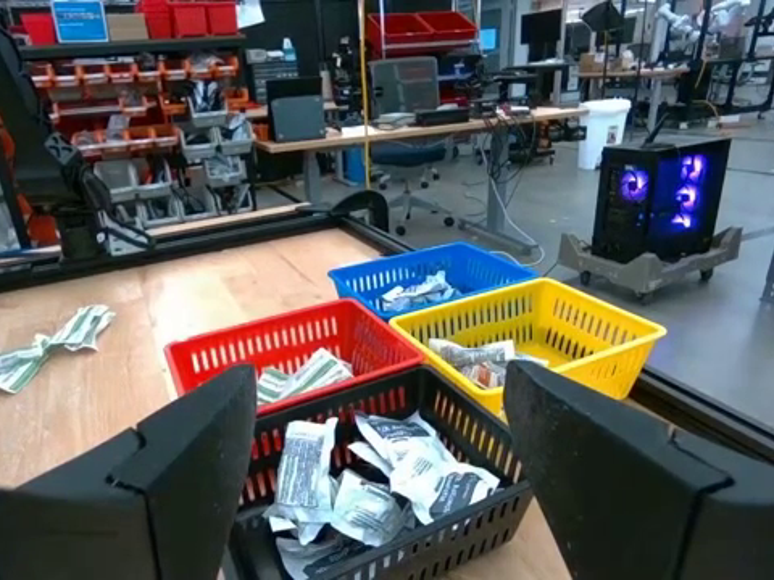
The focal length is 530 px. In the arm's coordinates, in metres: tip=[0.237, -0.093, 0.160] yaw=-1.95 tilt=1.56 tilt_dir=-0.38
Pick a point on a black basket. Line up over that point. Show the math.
Black basket: pixel (442, 545)
Where the gripper would land: below the picture
Gap right in the picture ≈ 0.031 m
Gap up in the picture ≈ 0.086 m
Picture right, in the arm's axes = (cos(yaw), sin(yaw)) = (cos(-1.95), sin(-1.95)) = (-0.370, -0.929)
Picture up, in the arm's axes = (-sin(yaw), cos(yaw)) = (0.929, -0.370)
Move = gap right * picture right + gap up * picture up = 0.031 * (-0.370, -0.929) + 0.086 * (0.929, -0.370) = (0.068, -0.061) m
Goal = tip + move = (0.237, -0.093) + (0.068, -0.061) = (0.305, -0.154) m
Length of the move = sqrt(0.068^2 + (-0.061)^2) = 0.091 m
Lined up to begin with (within 0.02 m)? 0.091 >= 0.02, so no
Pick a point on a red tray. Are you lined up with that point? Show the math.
Red tray: pixel (278, 340)
Where the gripper would land: below the picture
Gap right in the picture ≈ -0.058 m
Gap up in the picture ≈ 0.270 m
Picture right, in the arm's axes = (cos(yaw), sin(yaw)) = (cos(-1.95), sin(-1.95)) = (-0.370, -0.929)
Picture up, in the arm's axes = (-sin(yaw), cos(yaw)) = (0.929, -0.370)
Move = gap right * picture right + gap up * picture up = -0.058 * (-0.370, -0.929) + 0.270 * (0.929, -0.370) = (0.272, -0.046) m
Goal = tip + move = (0.237, -0.093) + (0.272, -0.046) = (0.509, -0.139) m
Length of the move = sqrt(0.272^2 + (-0.046)^2) = 0.276 m
Lined up (within 0.02 m)? 0.276 >= 0.02, so no
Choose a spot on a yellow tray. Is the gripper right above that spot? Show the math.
Yellow tray: pixel (563, 340)
Where the gripper would land: below the picture
Gap right in the picture ≈ 0.165 m
Gap up in the picture ≈ 0.275 m
Picture right, in the arm's axes = (cos(yaw), sin(yaw)) = (cos(-1.95), sin(-1.95)) = (-0.370, -0.929)
Picture up, in the arm's axes = (-sin(yaw), cos(yaw)) = (0.929, -0.370)
Move = gap right * picture right + gap up * picture up = 0.165 * (-0.370, -0.929) + 0.275 * (0.929, -0.370) = (0.194, -0.255) m
Goal = tip + move = (0.237, -0.093) + (0.194, -0.255) = (0.431, -0.348) m
Length of the move = sqrt(0.194^2 + (-0.255)^2) = 0.320 m
Lined up (within 0.02 m)? 0.320 >= 0.02, so no
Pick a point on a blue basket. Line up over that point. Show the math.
Blue basket: pixel (478, 273)
Where the gripper would land: below the picture
Gap right in the picture ≈ 0.125 m
Gap up in the picture ≈ 0.380 m
Picture right, in the arm's axes = (cos(yaw), sin(yaw)) = (cos(-1.95), sin(-1.95)) = (-0.370, -0.929)
Picture up, in the arm's axes = (-sin(yaw), cos(yaw)) = (0.929, -0.370)
Move = gap right * picture right + gap up * picture up = 0.125 * (-0.370, -0.929) + 0.380 * (0.929, -0.370) = (0.307, -0.257) m
Goal = tip + move = (0.237, -0.093) + (0.307, -0.257) = (0.544, -0.350) m
Length of the move = sqrt(0.307^2 + (-0.257)^2) = 0.400 m
Lined up to begin with (within 0.02 m)? 0.400 >= 0.02, so no
